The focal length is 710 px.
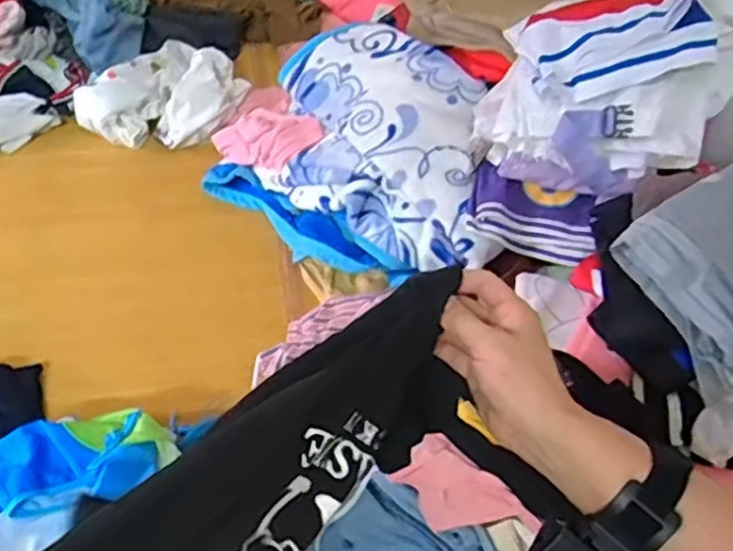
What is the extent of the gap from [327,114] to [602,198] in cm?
44.7

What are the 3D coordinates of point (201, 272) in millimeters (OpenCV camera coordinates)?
(-253, -5, 1068)

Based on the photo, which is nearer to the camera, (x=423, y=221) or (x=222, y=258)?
(x=423, y=221)

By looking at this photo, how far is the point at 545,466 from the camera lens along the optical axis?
0.45 meters

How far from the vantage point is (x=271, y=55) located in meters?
1.46

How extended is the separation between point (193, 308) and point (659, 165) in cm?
65.0

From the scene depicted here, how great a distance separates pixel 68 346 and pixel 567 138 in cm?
71.0

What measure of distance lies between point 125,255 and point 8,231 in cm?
19.7

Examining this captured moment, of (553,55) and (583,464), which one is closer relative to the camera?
(583,464)

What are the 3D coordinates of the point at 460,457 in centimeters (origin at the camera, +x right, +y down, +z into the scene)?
(9.4, 18.3, 71.3)

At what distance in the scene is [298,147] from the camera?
43.77 inches

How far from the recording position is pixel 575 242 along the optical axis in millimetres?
922

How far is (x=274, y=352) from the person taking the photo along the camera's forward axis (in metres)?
0.97

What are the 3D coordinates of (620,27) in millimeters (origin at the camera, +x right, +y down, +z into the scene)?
(301, -295, 873)

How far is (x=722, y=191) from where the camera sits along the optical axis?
764mm

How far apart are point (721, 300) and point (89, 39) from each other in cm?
106.8

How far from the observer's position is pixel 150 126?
4.102 ft

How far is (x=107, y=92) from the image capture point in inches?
47.86

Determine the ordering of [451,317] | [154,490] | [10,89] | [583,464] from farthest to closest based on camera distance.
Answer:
1. [10,89]
2. [451,317]
3. [583,464]
4. [154,490]

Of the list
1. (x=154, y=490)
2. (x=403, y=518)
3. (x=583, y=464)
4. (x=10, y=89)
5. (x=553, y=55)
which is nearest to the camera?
(x=154, y=490)

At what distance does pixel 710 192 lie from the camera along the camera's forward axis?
0.76 metres

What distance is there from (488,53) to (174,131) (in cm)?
53.6

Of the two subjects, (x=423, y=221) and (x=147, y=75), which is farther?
(x=147, y=75)
